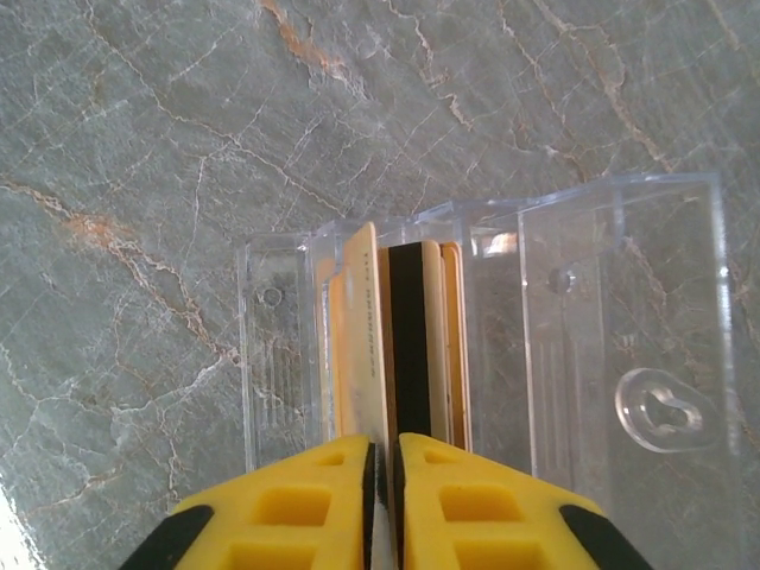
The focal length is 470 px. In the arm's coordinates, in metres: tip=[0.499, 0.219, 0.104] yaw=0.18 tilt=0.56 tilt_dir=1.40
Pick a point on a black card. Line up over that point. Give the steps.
Black card: at (410, 344)
Spot straight below the gripper: (386, 455)
Gap right in the picture ≈ 0.008 m
Gap up in the picture ≈ 0.022 m
Picture right, in the arm's axes = (cos(yaw), sin(yaw)) = (cos(0.18), sin(0.18)) = (0.984, 0.179)
Picture up, in the arm's axes = (-sin(yaw), cos(yaw)) = (-0.179, 0.984)
Move = gap right × picture right + gap up × picture up = 0.008 × (0.984, 0.179) + 0.022 × (-0.179, 0.984) = (0.004, 0.023) m
Target = tip + move = (0.499, 0.219) + (0.004, 0.023) = (0.503, 0.242) m
Length of the move = √(0.004² + 0.023²) = 0.023 m
Lined up already (within 0.02 m)? 0.023 ≥ 0.02, so no
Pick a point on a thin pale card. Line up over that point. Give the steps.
Thin pale card: at (368, 333)
Spot straight below the gripper: (386, 455)
Gap right in the picture ≈ -0.004 m
Gap up in the picture ≈ 0.025 m
Picture right, in the arm's axes = (cos(yaw), sin(yaw)) = (cos(0.18), sin(0.18)) = (0.984, 0.179)
Picture up, in the arm's axes = (-sin(yaw), cos(yaw)) = (-0.179, 0.984)
Move = gap right × picture right + gap up × picture up = -0.004 × (0.984, 0.179) + 0.025 × (-0.179, 0.984) = (-0.008, 0.024) m
Target = tip + move = (0.499, 0.219) + (-0.008, 0.024) = (0.491, 0.243) m
Length of the move = √((-0.008)² + 0.024²) = 0.025 m
Lined up already (within 0.02 m)? 0.025 ≥ 0.02, so no
